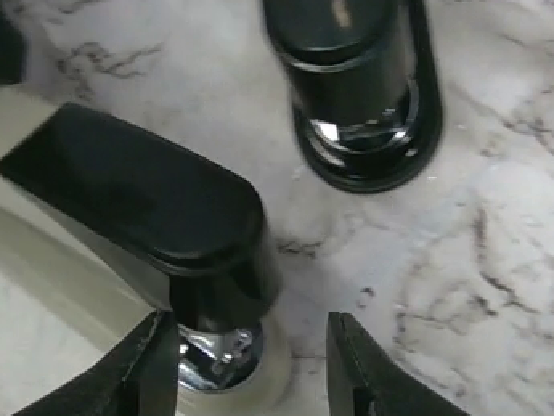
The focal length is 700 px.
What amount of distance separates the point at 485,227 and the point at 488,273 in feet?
0.041

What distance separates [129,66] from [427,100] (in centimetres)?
9.3

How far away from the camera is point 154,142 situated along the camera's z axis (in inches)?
5.98

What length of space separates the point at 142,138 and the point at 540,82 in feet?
0.351

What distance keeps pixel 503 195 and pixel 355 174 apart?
0.040 metres

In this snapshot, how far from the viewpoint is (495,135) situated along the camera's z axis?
18.9 cm

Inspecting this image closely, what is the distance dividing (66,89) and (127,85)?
21 mm

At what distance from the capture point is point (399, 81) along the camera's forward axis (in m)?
0.140

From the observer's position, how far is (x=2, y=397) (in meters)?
0.220

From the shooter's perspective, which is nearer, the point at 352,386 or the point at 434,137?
the point at 352,386

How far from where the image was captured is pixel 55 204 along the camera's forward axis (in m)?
0.146

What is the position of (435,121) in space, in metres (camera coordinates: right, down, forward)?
(0.042, -0.023, 0.187)

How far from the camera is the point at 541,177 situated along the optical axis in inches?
7.28

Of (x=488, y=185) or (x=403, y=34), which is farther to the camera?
(x=488, y=185)

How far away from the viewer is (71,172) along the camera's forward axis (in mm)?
150

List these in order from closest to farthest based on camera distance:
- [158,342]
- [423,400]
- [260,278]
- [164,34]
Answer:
[423,400]
[158,342]
[260,278]
[164,34]

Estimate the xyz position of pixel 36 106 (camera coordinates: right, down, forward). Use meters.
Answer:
(-0.057, -0.024, 0.165)

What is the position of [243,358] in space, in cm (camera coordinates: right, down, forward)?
(-0.9, 3.9, 17.7)

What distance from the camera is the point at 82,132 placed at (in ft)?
0.514

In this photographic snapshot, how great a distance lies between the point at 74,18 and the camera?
225 mm

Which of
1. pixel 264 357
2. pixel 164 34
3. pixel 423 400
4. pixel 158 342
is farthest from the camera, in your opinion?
pixel 164 34

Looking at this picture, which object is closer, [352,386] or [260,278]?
[352,386]

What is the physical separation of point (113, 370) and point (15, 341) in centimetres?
13.0
